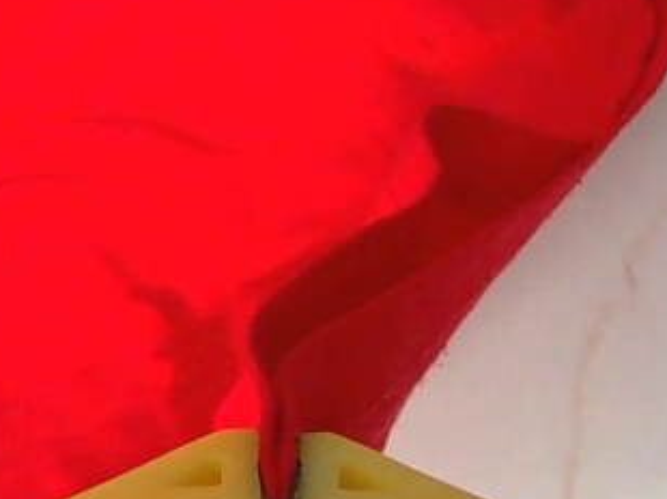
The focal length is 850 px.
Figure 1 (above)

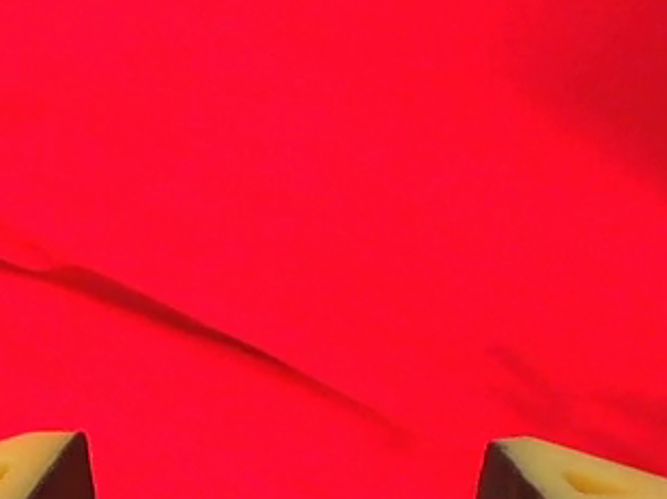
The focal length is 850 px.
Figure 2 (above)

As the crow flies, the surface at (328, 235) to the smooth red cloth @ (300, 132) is 2.5 centimeters.
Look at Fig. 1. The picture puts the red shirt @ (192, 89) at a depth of 35.1 centimeters.
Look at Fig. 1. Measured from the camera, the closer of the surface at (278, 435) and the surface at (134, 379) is the surface at (278, 435).
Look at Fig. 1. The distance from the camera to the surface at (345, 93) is 30.8 centimeters.
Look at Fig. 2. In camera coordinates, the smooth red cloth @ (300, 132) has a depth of 19.7 centimeters.
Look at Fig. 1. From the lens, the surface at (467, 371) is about 27.5 centimeters away.
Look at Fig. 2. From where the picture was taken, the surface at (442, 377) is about 18.3 centimeters away.
